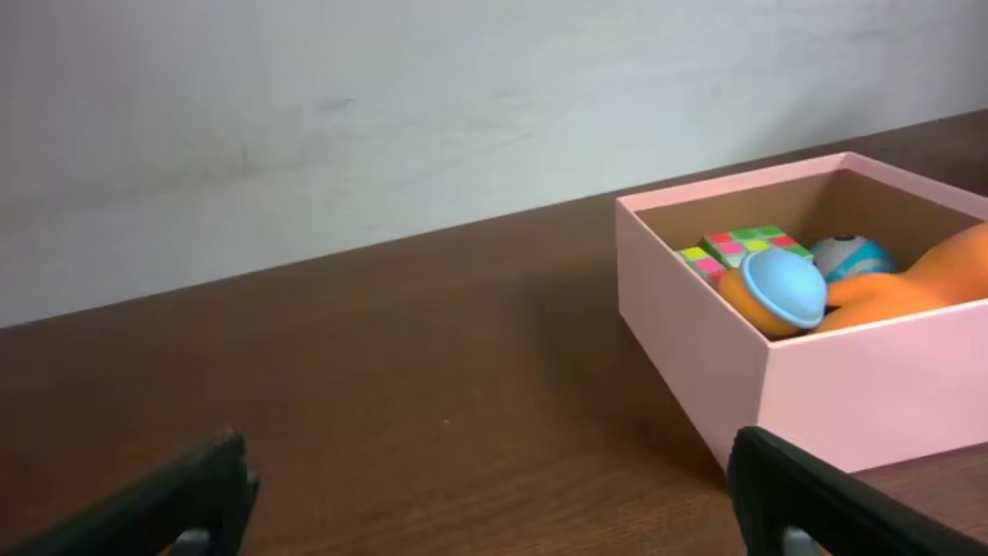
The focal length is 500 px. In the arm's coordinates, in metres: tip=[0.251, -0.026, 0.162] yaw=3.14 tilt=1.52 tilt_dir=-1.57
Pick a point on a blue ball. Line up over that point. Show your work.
Blue ball: at (849, 255)
Spot straight below the gripper: below the picture
Gap right in the picture ~ 0.229 m
Gap up in the picture ~ 0.238 m
Picture right, in the arm's axes = (cos(yaw), sin(yaw)) = (cos(3.14), sin(3.14)) = (-1.000, 0.002)
Picture up, in the arm's axes = (-sin(yaw), cos(yaw)) = (-0.002, -1.000)
Move = gap right * picture right + gap up * picture up = 0.229 * (-1.000, 0.002) + 0.238 * (-0.002, -1.000) = (-0.229, -0.238) m
Target = tip + move = (0.251, -0.026) + (-0.229, -0.238) = (0.022, -0.264) m
Distance to move = sqrt((-0.229)**2 + (-0.238)**2) = 0.330 m
Lined up before the move (within 0.02 m)? 0.330 >= 0.02, so no
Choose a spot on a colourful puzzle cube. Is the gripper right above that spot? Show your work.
Colourful puzzle cube: at (729, 246)
Spot straight below the gripper: below the picture
Gap right in the picture ~ 0.162 m
Gap up in the picture ~ 0.274 m
Picture right, in the arm's axes = (cos(yaw), sin(yaw)) = (cos(3.14), sin(3.14)) = (-1.000, 0.002)
Picture up, in the arm's axes = (-sin(yaw), cos(yaw)) = (-0.002, -1.000)
Move = gap right * picture right + gap up * picture up = 0.162 * (-1.000, 0.002) + 0.274 * (-0.002, -1.000) = (-0.163, -0.274) m
Target = tip + move = (0.251, -0.026) + (-0.163, -0.274) = (0.088, -0.300) m
Distance to move = sqrt((-0.163)**2 + (-0.274)**2) = 0.319 m
Lined up (within 0.02 m)? 0.319 >= 0.02, so no
